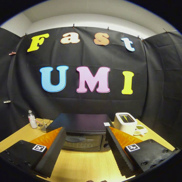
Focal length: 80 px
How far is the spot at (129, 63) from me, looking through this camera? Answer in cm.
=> Approx. 91.8 centimetres
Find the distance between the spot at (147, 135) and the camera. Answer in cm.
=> Approx. 42.6 centimetres
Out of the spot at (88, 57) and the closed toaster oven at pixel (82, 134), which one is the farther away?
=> The spot at (88, 57)
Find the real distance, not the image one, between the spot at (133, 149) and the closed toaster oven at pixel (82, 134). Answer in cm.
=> Approx. 29.1 centimetres
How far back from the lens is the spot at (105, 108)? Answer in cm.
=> Approx. 88.0 centimetres
